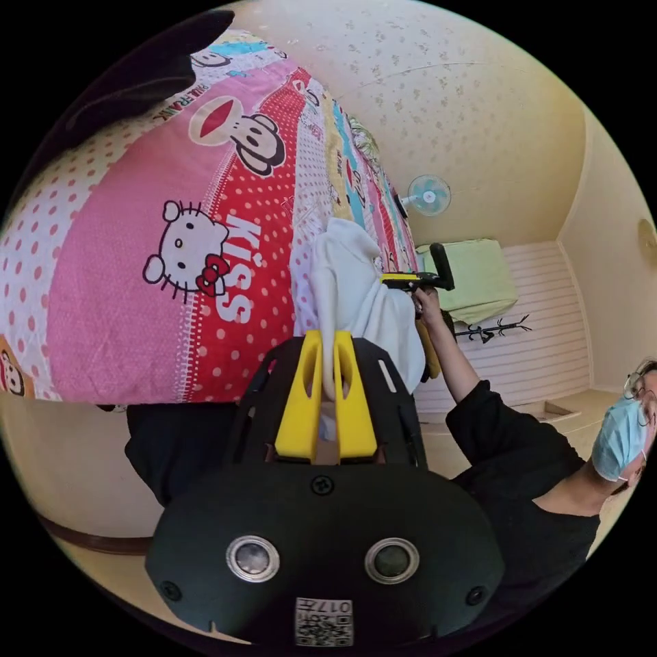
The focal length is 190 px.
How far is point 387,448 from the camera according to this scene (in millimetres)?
61

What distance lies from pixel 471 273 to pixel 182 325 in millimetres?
2654

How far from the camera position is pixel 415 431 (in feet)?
0.22

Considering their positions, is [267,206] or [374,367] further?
[267,206]

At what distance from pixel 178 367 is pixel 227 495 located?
11.5 centimetres

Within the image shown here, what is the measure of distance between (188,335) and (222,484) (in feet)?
0.38

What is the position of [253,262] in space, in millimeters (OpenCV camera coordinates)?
(-75, -71, 171)

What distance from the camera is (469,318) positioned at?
2031 millimetres

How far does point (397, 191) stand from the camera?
1420mm

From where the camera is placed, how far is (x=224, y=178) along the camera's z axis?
0.484 ft

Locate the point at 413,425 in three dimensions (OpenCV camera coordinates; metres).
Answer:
(0.033, 0.036, 0.069)

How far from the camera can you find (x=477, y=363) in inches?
83.08

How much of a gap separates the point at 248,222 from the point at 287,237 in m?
0.06

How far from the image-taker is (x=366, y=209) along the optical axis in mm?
593

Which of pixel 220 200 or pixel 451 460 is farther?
pixel 451 460

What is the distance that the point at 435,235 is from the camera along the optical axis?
198.6 cm

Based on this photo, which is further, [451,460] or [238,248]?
[451,460]

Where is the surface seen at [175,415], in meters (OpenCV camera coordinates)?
(-0.135, 0.069, 0.126)

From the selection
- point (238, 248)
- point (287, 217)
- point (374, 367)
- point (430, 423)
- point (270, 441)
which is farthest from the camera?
point (430, 423)

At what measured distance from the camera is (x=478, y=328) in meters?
2.04

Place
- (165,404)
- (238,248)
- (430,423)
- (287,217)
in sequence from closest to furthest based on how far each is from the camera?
(165,404) < (238,248) < (287,217) < (430,423)

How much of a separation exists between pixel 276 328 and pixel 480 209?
247.0cm

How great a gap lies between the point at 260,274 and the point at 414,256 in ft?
4.78
